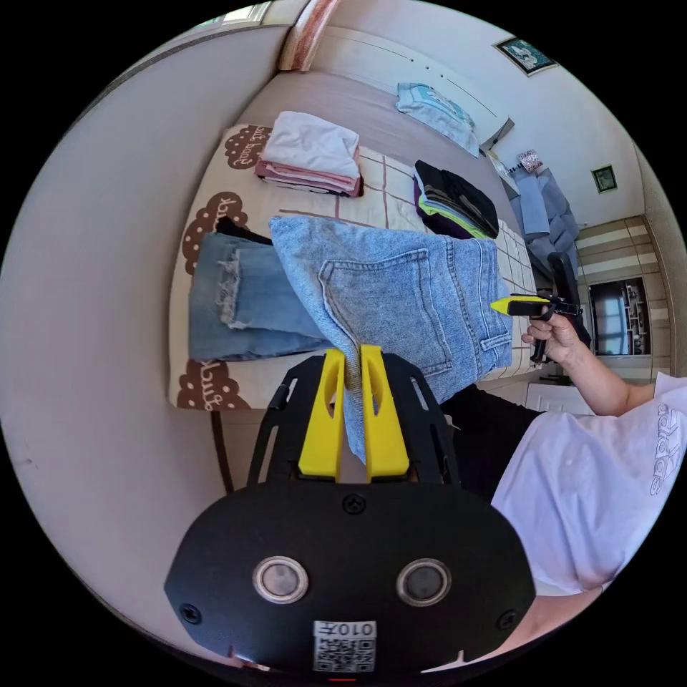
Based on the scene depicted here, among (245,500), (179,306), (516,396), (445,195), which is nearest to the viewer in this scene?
(245,500)

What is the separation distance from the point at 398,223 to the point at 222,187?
2.011 ft

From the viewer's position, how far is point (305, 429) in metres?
0.074

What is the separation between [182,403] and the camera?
1.425 feet

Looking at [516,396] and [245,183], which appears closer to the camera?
[245,183]

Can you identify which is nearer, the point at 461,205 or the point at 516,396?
the point at 461,205

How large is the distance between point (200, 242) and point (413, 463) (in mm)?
658

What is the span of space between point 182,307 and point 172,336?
83 millimetres

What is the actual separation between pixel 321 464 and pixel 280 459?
0.59 inches

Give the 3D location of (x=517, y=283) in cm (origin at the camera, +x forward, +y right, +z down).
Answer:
(95.4, 108.5, -42.6)

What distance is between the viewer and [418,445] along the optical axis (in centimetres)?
6.7

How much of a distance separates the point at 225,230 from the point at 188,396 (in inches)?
18.42

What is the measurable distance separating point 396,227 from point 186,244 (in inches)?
26.88

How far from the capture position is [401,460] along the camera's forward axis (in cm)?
6.3

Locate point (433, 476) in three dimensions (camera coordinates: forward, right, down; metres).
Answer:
(0.057, 0.030, 0.043)

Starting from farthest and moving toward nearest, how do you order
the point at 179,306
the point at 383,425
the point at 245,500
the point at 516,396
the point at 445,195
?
the point at 516,396, the point at 445,195, the point at 179,306, the point at 383,425, the point at 245,500

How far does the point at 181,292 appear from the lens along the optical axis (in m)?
0.419

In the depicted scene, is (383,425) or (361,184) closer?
(383,425)

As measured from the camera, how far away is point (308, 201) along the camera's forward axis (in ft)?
1.728

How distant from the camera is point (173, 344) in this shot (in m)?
0.421

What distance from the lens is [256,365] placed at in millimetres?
500

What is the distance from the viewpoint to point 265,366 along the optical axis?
1.661 feet

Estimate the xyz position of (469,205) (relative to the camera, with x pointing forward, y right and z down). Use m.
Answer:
(0.599, 0.504, -0.593)
